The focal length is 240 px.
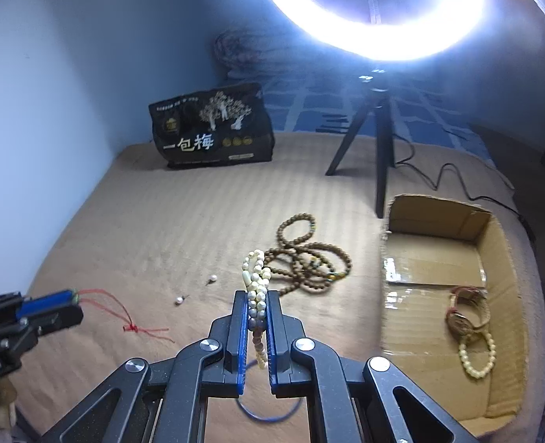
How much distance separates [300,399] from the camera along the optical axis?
0.19 m

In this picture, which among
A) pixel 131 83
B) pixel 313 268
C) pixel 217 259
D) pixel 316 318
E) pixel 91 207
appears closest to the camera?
pixel 316 318

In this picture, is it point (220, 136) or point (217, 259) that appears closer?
point (217, 259)

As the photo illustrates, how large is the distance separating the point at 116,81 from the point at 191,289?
0.65 m

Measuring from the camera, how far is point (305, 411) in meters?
0.18

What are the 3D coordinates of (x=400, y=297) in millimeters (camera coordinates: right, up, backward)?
(146, -83, -237)

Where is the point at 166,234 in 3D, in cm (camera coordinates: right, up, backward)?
(-17.1, -2.0, -36.3)

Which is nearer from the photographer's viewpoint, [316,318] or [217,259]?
[316,318]

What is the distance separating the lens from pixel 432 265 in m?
0.25

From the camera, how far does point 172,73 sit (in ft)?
2.36

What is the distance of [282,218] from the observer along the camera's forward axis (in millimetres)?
350

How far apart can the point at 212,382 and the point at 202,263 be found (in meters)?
0.27

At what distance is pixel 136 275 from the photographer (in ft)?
1.04

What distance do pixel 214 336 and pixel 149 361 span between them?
0.23 m

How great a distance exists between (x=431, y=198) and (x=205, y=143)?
38.9cm

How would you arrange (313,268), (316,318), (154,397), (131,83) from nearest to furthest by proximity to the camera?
(154,397)
(316,318)
(313,268)
(131,83)

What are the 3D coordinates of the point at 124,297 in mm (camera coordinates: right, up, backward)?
(-215, -109, -292)

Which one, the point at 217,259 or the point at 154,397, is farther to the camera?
the point at 217,259

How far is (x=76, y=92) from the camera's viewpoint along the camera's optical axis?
1.291 ft

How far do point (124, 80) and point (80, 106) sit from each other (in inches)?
6.90

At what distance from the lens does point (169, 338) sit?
0.25 m

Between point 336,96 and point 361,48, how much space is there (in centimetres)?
51.4

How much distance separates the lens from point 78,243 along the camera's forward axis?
0.39m
